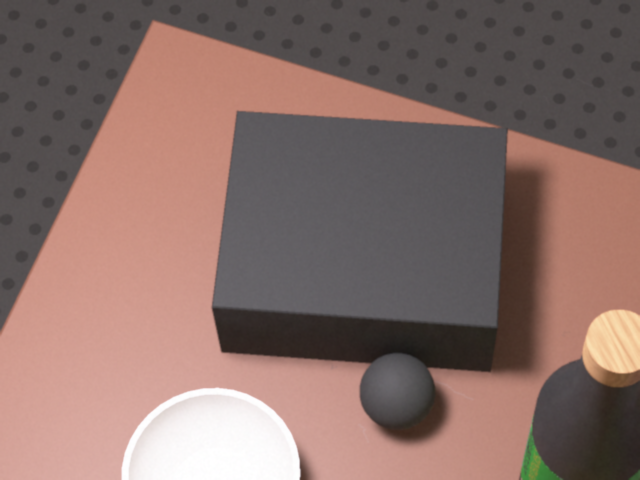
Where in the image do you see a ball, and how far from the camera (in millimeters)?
(397, 391), 967 millimeters

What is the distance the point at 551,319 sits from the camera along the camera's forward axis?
40.48 inches

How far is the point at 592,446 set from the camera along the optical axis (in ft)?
2.72

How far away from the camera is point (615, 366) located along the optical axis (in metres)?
0.77

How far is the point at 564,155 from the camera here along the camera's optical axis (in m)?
1.07

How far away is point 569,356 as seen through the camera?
40.07 inches

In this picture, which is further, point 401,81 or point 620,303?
point 401,81

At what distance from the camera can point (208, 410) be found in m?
0.99

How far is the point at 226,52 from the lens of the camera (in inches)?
43.88

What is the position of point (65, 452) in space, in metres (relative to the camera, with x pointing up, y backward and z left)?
(-0.121, -1.002, 0.144)

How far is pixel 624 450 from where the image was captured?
32.81 inches

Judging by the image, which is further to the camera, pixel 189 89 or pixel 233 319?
pixel 189 89

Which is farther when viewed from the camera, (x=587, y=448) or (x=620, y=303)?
(x=620, y=303)

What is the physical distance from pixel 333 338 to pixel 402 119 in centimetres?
16.9

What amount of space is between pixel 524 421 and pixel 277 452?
14.2 cm

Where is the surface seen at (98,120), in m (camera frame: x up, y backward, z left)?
(0.122, -1.794, 0.225)

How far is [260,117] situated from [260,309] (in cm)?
12.1

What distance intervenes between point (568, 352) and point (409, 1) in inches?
34.86
